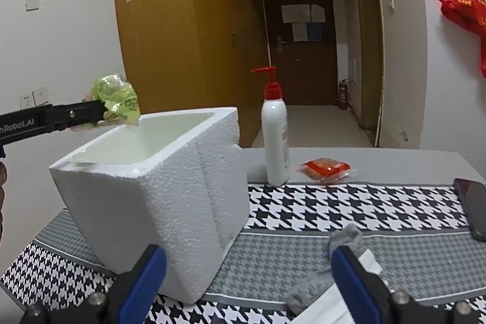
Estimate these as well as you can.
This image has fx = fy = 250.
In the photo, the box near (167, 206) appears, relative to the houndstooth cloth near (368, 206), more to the left.
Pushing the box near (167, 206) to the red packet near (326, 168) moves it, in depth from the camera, farther
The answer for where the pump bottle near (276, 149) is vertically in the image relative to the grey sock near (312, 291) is up.
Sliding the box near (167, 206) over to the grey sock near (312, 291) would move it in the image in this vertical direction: down.
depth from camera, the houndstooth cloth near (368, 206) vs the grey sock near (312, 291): farther
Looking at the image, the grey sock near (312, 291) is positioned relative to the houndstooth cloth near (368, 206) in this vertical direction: down.
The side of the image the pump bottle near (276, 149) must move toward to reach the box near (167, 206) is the left.
